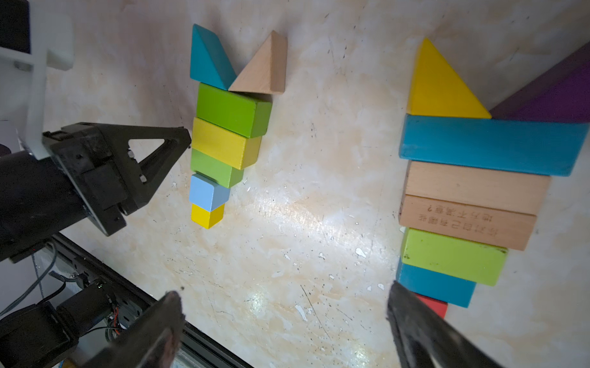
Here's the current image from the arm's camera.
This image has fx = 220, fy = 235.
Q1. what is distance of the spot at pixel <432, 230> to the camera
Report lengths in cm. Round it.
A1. ~17 centimeters

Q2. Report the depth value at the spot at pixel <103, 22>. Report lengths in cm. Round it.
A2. ~24 centimeters

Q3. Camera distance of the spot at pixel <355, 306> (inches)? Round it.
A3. ~9 inches

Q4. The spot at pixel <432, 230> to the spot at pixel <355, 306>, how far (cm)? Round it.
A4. ~11 centimeters

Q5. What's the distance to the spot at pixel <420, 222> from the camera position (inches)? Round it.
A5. ~7 inches

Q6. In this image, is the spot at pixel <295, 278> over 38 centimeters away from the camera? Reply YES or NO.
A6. NO

